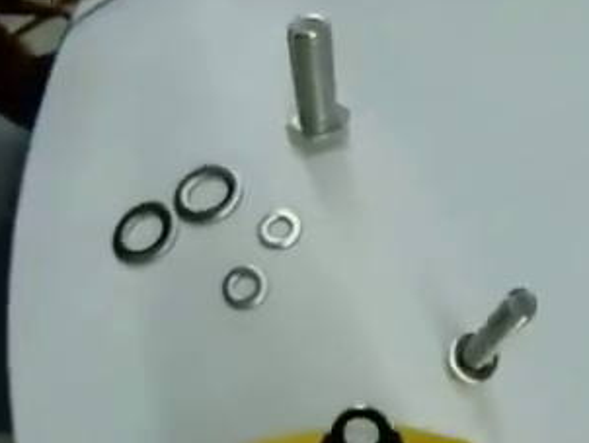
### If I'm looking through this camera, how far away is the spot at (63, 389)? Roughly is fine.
The camera is 0.16 m from the spot at (63, 389).

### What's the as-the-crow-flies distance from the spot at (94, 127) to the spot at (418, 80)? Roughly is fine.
I get 0.21 m.

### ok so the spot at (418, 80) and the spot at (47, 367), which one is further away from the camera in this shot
The spot at (418, 80) lies farther out.

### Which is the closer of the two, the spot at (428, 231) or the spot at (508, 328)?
The spot at (508, 328), by the look of it.

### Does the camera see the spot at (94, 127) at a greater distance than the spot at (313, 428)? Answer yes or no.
yes

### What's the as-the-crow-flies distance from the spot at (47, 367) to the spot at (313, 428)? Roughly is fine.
Around 0.13 m.

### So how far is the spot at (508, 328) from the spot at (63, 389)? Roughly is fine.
I'd say 0.18 m.

